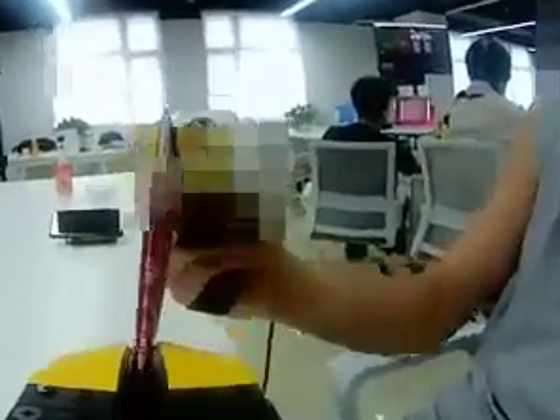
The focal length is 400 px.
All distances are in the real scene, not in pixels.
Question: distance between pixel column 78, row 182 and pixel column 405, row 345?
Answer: Close to 1.61 metres.

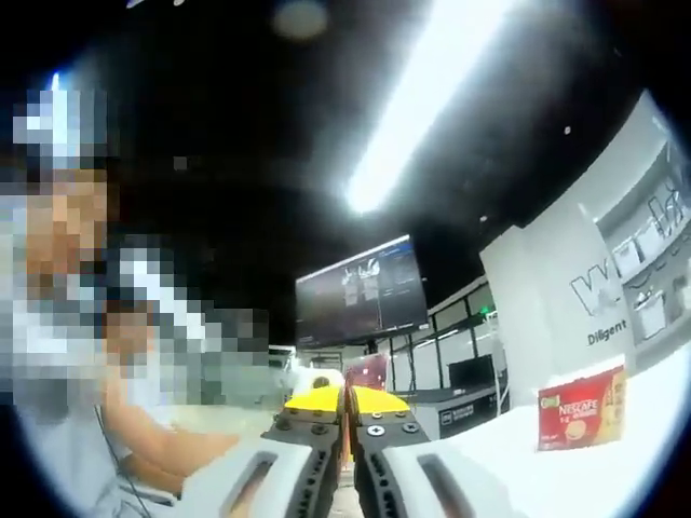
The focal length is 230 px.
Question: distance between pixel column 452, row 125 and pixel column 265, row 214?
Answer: Close to 2.01 metres.

